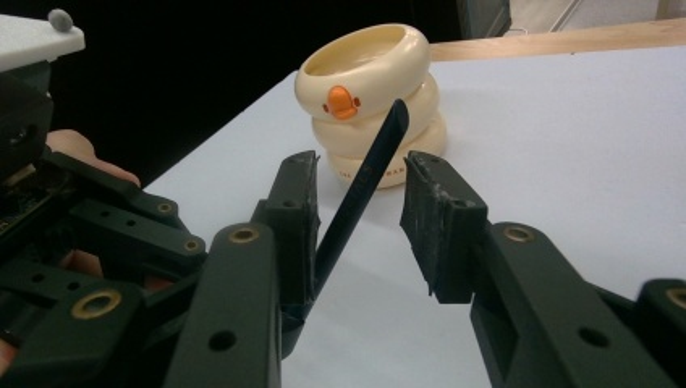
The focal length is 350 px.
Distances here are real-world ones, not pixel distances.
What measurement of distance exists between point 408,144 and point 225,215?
0.616 ft

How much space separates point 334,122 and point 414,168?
15.2 centimetres

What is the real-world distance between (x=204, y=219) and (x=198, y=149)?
17.6 centimetres

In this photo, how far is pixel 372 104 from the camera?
0.23m

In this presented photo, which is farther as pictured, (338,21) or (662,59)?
(338,21)

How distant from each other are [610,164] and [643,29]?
0.24 meters

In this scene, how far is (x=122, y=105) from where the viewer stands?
2.848 feet

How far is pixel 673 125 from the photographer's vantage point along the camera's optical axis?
227 mm

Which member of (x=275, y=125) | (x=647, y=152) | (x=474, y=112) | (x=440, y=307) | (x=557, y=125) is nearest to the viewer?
(x=440, y=307)

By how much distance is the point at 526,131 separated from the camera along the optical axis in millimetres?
273

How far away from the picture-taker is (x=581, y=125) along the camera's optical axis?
0.26 meters

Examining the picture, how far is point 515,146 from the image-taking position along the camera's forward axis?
0.871ft

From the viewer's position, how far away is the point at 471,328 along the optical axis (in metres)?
0.18

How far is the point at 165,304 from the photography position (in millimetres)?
65

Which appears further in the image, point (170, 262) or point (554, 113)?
point (554, 113)

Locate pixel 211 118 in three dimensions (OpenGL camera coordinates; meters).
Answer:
(-0.382, 0.219, -1.024)

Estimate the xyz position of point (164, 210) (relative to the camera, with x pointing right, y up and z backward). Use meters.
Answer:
(-0.070, -0.007, -0.138)

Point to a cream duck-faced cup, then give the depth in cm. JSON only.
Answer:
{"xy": [372, 105], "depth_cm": 22.9}

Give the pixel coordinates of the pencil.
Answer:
(381, 141)
